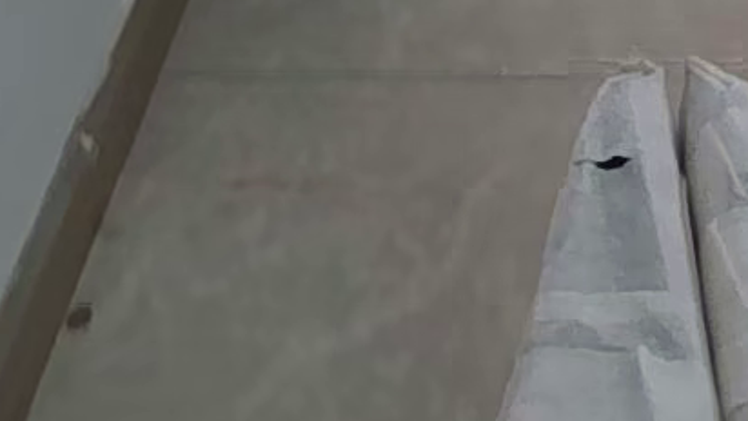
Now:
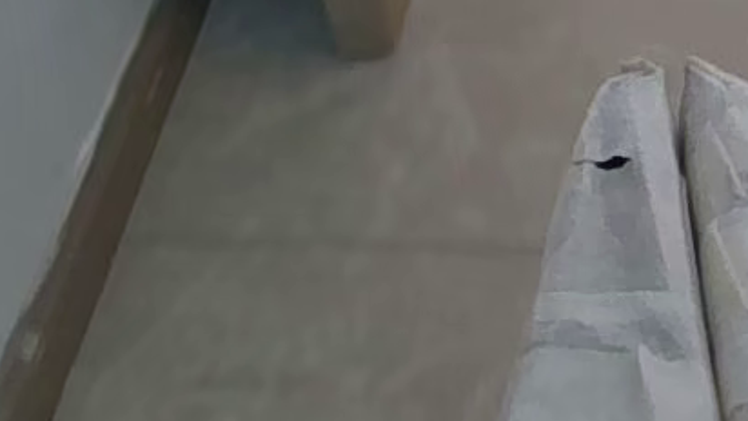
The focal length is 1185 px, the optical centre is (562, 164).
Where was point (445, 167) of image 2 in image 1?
[446, 15]
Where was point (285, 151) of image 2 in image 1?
[304, 3]
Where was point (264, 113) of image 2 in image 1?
out of view
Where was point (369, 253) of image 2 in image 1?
[380, 82]
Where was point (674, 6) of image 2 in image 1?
out of view
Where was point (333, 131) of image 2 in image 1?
out of view
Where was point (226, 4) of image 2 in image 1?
out of view
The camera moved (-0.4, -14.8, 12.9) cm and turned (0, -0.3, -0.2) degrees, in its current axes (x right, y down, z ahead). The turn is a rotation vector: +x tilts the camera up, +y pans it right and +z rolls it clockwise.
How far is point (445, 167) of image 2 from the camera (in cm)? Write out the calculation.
Match in image 1: (446, 15)
Lens distortion: small
Without the rotation = (446, 15) rotated by (0, 0.3, 0.2) degrees = (453, 15)
Shift in y = 15 - 167 = -152 px
Pixels from centre = 15 - 164 = -149 px
Depth = (focal length * move down - pixels from centre * move ahead) / shift = (1185 * (-14.8) - (-149) * 12.9) / (-152) = (-17538 - (-1922.1)) / (-152) = -15615.9 / (-152) = 102.7 cm
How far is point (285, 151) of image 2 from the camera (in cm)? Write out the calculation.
Match in image 1: (304, 3)
Lens distortion: small
Without the rotation = (304, 3) rotated by (0, 0.3, 0.2) degrees = (311, 2)
Shift in y = 2 - 151 = -149 px
Pixels from centre = 2 - 164 = -162 px
Depth = (focal length * move down - pixels from centre * move ahead) / shift = (1185 * (-14.8) - (-162) * 12.9) / (-149) = (-17538 - (-2089.8)) / (-149) = -15448.2 / (-149) = 103.7 cm
